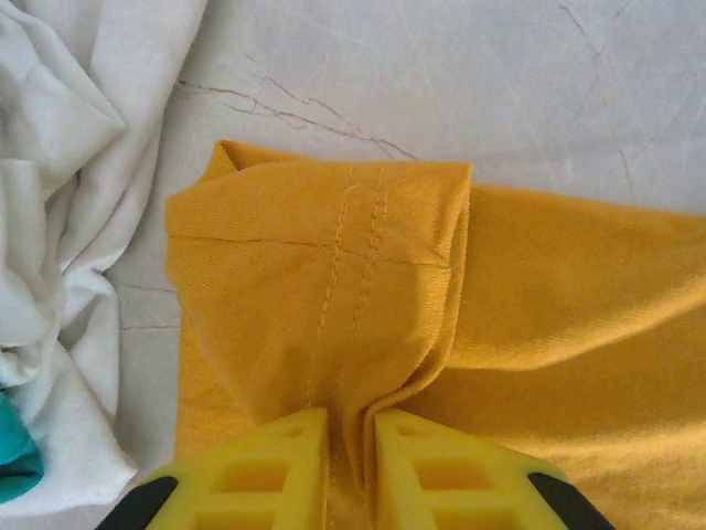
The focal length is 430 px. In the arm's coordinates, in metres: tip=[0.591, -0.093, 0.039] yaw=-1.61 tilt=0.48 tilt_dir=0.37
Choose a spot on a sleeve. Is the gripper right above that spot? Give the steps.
Sleeve: at (331, 276)
Going straight down, the gripper lands at: (350, 430)
Offset right in the picture ≈ -0.001 m
Offset up in the picture ≈ 0.033 m
Picture right, in the arm's axes = (cos(yaw), sin(yaw)) = (cos(-1.61), sin(-1.61)) = (-0.039, -0.999)
Picture up, in the arm's axes = (-sin(yaw), cos(yaw)) = (0.999, -0.039)
Move = offset right × picture right + offset up × picture up = -0.001 × (-0.039, -0.999) + 0.033 × (0.999, -0.039) = (0.033, 0.000) m
Target = tip + move = (0.591, -0.093) + (0.033, 0.000) = (0.624, -0.093) m
Distance to move = √(0.033² + 0.000²) = 0.033 m
Lined up (within 0.02 m)? 0.033 ≥ 0.02, so no
